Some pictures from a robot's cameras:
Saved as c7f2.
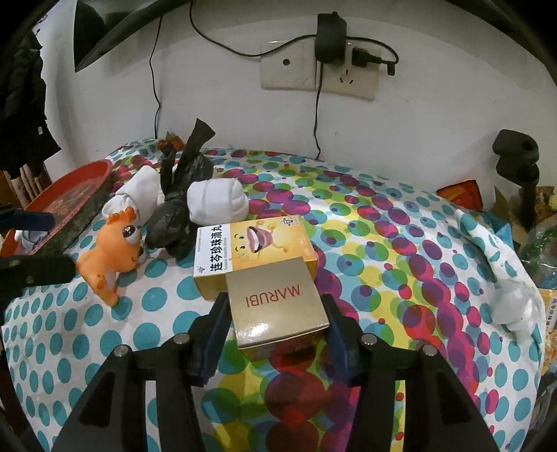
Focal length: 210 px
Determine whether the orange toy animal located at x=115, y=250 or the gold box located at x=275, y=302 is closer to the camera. The gold box
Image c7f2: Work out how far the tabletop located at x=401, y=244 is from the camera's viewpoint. 7.5 in
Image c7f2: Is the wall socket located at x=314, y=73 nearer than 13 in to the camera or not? Yes
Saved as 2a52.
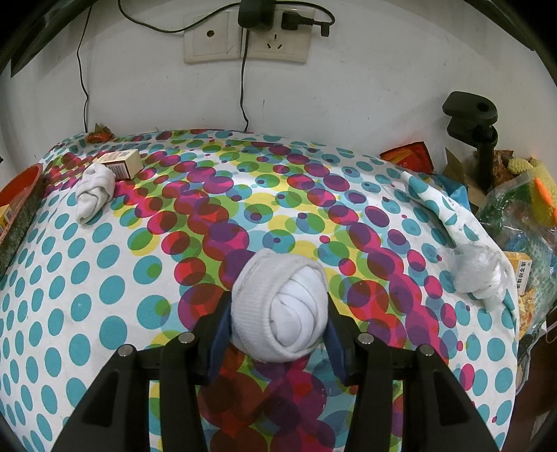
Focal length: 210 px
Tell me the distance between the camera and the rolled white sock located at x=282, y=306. 3.4 in
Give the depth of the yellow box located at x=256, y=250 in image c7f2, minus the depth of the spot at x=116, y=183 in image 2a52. -2.0 in
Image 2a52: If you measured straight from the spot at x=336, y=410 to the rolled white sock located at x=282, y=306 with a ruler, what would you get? 2.9 in
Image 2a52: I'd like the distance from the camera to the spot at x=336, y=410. 3.4 in
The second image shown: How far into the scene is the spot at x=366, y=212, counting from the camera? 7.5 in
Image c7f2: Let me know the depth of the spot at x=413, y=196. 10.0 in
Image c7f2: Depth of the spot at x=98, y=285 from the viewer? 4.6 in
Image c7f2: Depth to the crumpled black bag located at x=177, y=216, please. 6.5 in
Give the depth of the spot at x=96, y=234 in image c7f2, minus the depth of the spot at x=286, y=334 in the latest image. 4.9 in
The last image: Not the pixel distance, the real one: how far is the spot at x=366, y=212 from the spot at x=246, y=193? 4.5 in
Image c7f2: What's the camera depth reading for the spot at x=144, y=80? 12.3 in
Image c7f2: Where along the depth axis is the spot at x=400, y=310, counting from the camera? 5.5 in
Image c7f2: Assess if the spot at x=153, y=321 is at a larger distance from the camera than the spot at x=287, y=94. No
